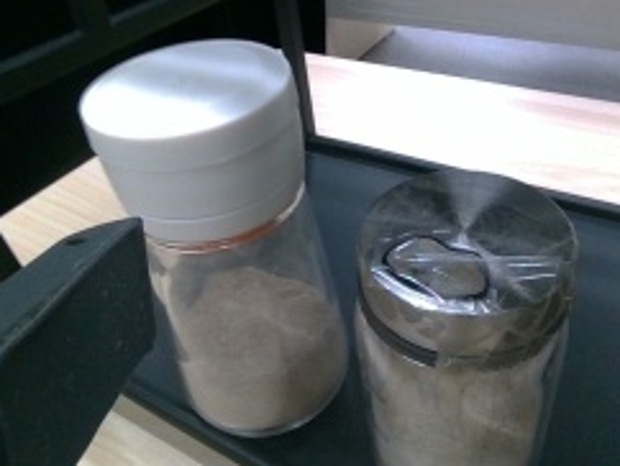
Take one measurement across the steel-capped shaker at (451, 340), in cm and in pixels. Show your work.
True size ~ 6.6 cm
Edge pixels: (357, 331), (561, 351)
Size in pixels = sqrt((561 - 357)**2 + (351 - 331)**2) = 205 px
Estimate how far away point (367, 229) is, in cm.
18.1
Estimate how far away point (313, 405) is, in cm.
25.2
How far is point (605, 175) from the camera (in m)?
0.413
